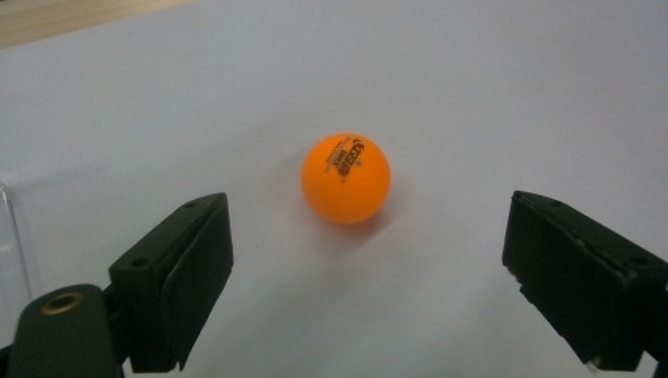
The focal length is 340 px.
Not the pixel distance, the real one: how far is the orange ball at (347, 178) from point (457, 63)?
about 0.157 m
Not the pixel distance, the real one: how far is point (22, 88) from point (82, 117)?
about 0.044 m
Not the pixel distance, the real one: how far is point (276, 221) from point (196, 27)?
about 0.162 m
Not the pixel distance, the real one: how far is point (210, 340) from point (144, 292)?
about 0.081 m
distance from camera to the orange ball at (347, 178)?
about 0.135 m
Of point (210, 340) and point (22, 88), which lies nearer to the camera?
point (210, 340)
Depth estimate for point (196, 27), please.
about 0.236 m
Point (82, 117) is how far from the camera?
about 0.186 m
